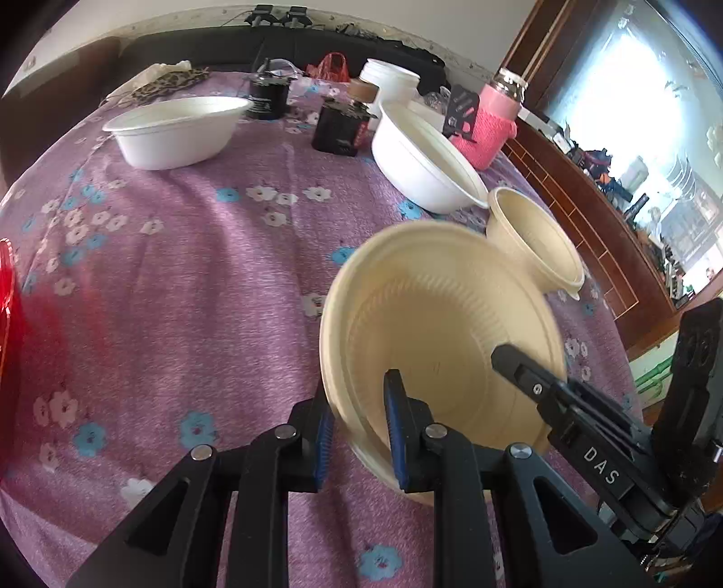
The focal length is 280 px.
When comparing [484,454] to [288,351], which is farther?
[288,351]

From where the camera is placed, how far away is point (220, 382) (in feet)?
0.41

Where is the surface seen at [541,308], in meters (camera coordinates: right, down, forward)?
(0.112, 0.003, 0.146)

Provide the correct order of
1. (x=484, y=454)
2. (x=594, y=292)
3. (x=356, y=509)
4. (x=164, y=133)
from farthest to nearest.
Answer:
(x=594, y=292) → (x=164, y=133) → (x=356, y=509) → (x=484, y=454)

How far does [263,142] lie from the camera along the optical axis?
0.25 m

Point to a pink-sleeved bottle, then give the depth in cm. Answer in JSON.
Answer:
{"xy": [493, 118], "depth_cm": 31.3}

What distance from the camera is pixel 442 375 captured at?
15.8 cm

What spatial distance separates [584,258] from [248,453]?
1064 millimetres

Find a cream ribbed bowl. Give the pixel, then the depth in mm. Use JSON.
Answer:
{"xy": [443, 326], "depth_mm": 166}

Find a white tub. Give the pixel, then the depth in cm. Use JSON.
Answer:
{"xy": [389, 82], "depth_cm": 28.7}

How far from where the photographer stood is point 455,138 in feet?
1.23

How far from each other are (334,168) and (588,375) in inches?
13.92

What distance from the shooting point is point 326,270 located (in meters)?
0.19

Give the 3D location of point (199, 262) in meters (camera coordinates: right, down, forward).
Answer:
(-0.104, -0.027, 0.157)

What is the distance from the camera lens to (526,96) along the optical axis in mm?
912

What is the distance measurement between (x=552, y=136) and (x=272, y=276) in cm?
129.8

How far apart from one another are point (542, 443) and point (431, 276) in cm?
11.5

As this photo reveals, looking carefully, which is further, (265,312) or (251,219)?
(251,219)

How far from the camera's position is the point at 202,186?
19.3 cm

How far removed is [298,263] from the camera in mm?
181

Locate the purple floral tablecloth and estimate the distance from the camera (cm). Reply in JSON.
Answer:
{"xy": [204, 272], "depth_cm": 15.5}
